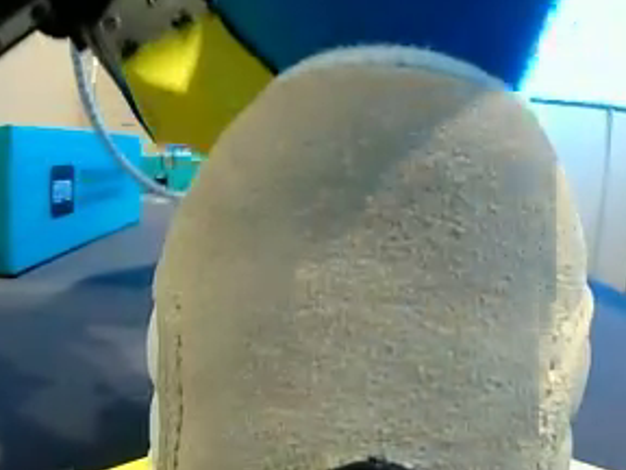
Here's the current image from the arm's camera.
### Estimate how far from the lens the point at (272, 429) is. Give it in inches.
Maybe 2.4 in.

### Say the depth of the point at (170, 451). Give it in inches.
2.6 in from the camera.

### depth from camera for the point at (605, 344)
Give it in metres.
Somewhere near 0.281 m.

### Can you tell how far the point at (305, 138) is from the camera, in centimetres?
The depth is 6.5 cm.

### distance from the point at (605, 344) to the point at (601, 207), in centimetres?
216.0 cm or so.

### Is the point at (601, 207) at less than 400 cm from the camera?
Yes

